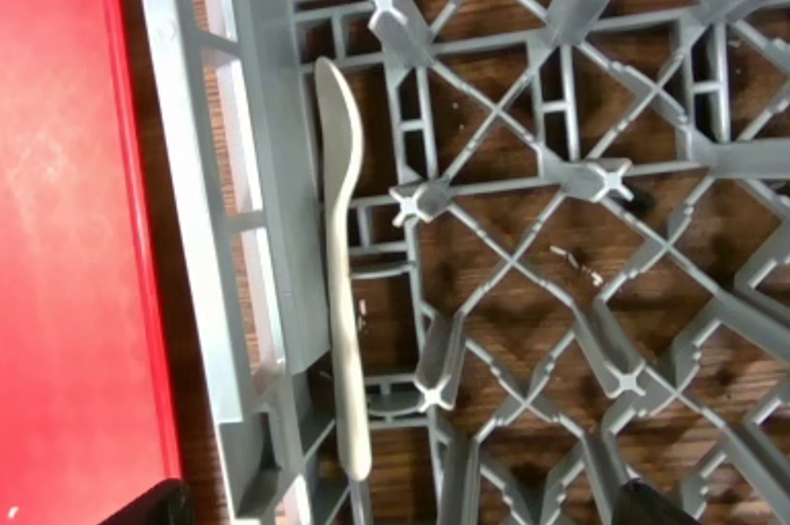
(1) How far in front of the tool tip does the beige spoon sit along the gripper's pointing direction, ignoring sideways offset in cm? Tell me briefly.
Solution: That'd be 15.8 centimetres.
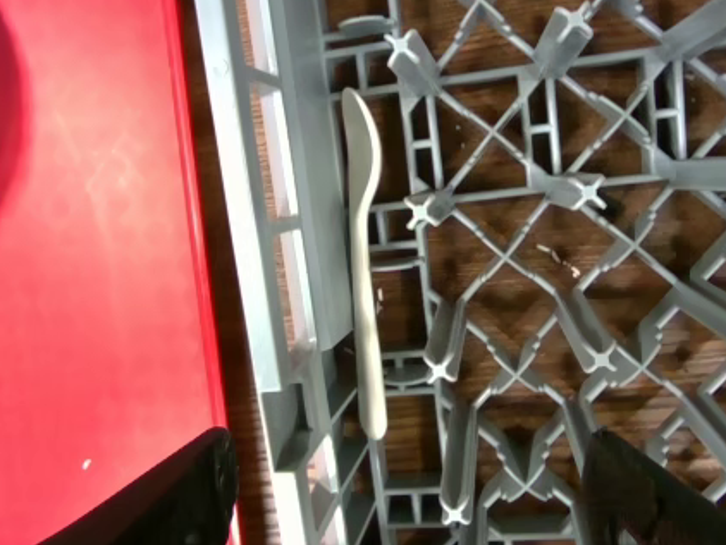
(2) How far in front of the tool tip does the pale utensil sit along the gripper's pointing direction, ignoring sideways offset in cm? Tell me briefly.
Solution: That'd be 16.0 centimetres.
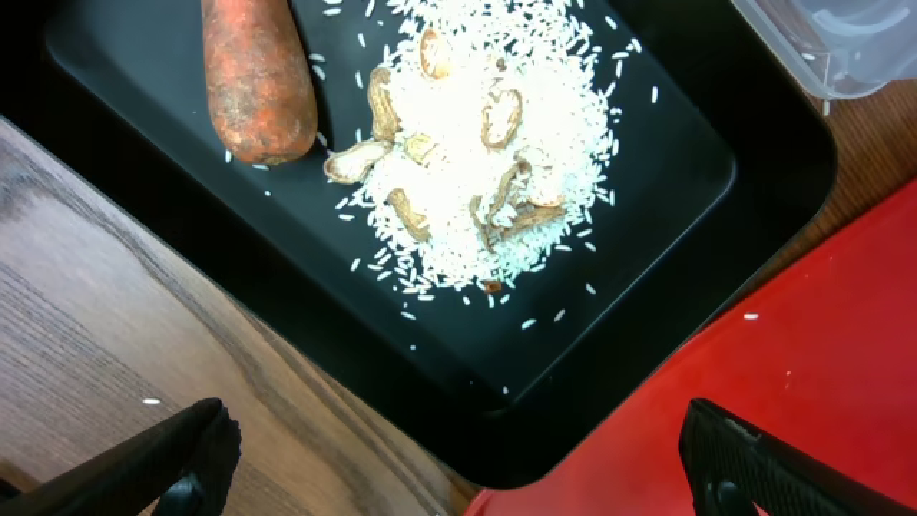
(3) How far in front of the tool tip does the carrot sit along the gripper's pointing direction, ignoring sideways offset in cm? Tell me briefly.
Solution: That'd be 8.9 centimetres.
